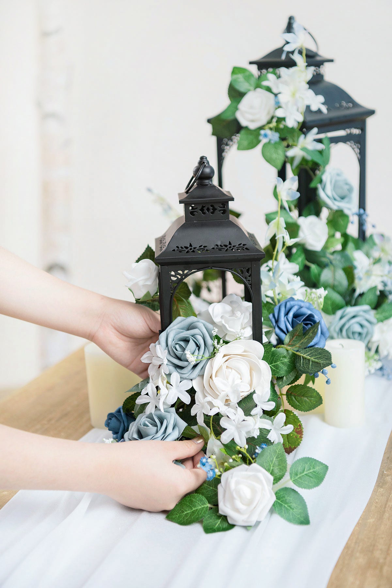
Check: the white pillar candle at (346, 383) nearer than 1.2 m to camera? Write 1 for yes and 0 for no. 1
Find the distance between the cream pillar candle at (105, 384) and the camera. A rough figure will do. 0.95 m
